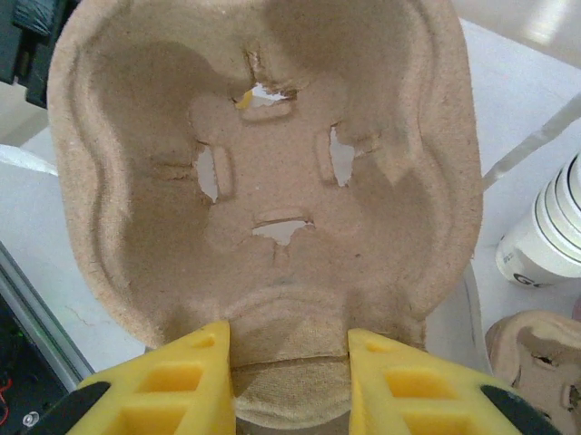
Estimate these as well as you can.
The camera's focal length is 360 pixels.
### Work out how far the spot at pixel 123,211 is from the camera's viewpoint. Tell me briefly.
0.091 m.

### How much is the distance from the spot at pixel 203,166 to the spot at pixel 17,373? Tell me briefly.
It comes to 0.410 m.

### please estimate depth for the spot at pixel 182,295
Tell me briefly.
0.099 m.

